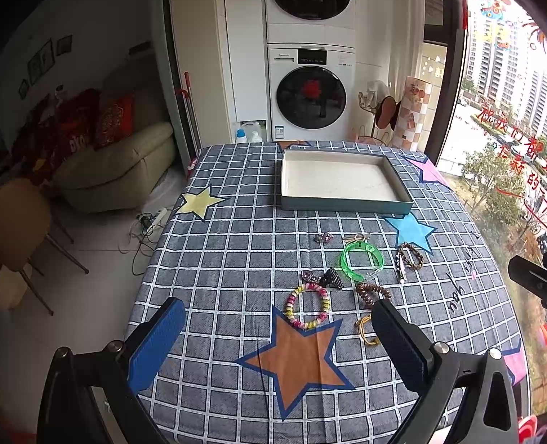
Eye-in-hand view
For the spot at (339,190) and the spot at (106,191), whose distance to the camera is larger? Use a full sentence.
Checking the spot at (339,190) against the spot at (106,191), the farther from the camera turns out to be the spot at (106,191).
how far away is the spot at (368,362) from the camera in this shot
Give it in millimetres. Use a full sentence.
Looking through the camera, the spot at (368,362) is about 241mm away.
Which has more distance from the camera: the spot at (169,112) or the spot at (300,126)? Use a full sentence.
In this photo, of the spot at (300,126) and the spot at (169,112), the more distant one is the spot at (300,126).
depth of the spot at (261,381)
Give it in millimetres. Use a full sentence.
The estimated depth of the spot at (261,381) from the camera is 236mm.
Estimate depth: the spot at (173,234). Give it in millimetres. Use a full sentence.
From where the picture was taken, the spot at (173,234) is about 430mm away.
